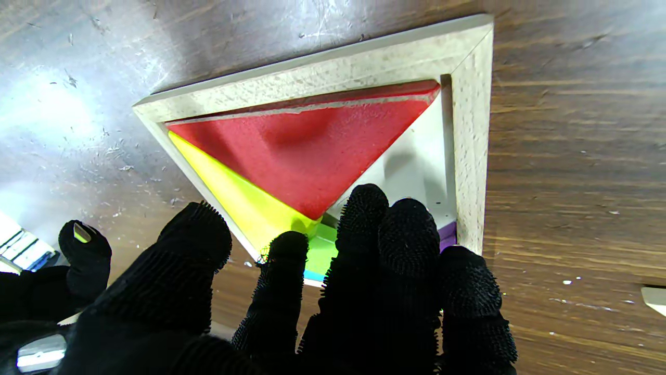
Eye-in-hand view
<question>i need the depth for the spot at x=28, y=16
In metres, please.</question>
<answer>0.137m</answer>
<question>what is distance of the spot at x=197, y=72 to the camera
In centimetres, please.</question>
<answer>12.5cm</answer>
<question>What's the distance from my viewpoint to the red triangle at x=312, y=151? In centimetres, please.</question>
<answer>12.0cm</answer>
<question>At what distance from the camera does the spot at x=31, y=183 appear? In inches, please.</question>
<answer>13.8in</answer>
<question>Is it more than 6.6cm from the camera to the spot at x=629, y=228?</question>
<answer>Yes</answer>
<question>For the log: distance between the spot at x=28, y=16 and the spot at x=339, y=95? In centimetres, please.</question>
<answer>16.7cm</answer>
